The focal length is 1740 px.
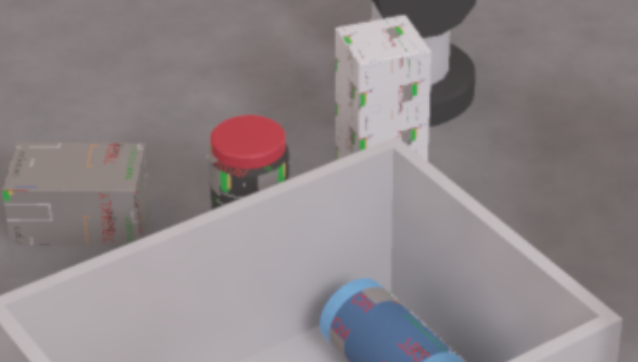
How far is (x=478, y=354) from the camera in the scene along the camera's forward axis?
1528 mm

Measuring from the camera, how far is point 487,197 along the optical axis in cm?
175.3

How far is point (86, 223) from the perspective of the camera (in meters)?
1.680

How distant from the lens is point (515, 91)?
1908 mm

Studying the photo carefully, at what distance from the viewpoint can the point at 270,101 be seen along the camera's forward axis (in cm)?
189.6
